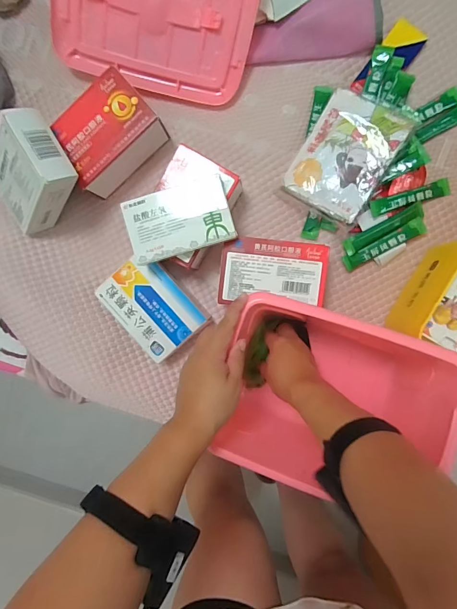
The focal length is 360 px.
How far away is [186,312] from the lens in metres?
0.502

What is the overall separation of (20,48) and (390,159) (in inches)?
22.25

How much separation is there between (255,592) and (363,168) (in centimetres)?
59.4

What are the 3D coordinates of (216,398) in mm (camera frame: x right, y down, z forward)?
(-12, 94, 360)

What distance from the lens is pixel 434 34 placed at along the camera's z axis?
1.648 feet

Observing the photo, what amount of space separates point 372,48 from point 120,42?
0.346m

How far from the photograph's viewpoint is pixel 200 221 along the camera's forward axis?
450 mm

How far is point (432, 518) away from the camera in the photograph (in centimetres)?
23.1

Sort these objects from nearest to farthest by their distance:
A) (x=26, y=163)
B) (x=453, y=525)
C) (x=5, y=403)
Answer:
(x=453, y=525), (x=26, y=163), (x=5, y=403)

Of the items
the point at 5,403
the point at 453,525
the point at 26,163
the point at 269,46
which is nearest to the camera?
the point at 453,525

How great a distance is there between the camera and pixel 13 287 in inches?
20.21

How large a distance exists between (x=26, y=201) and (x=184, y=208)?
213mm

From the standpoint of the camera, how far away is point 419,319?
0.421 m

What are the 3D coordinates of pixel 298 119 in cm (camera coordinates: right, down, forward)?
(10.1, -26.4, 51.9)

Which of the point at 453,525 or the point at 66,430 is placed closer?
the point at 453,525

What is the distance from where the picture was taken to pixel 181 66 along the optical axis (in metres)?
0.515

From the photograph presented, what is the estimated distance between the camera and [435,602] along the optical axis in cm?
21.7

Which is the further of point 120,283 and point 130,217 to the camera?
point 120,283

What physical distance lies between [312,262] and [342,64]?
0.297 meters

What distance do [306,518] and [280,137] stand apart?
0.693m

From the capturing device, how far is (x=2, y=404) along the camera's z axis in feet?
3.761

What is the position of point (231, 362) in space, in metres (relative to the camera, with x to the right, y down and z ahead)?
(0.003, 0.062, 0.385)

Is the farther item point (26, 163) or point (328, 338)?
point (328, 338)
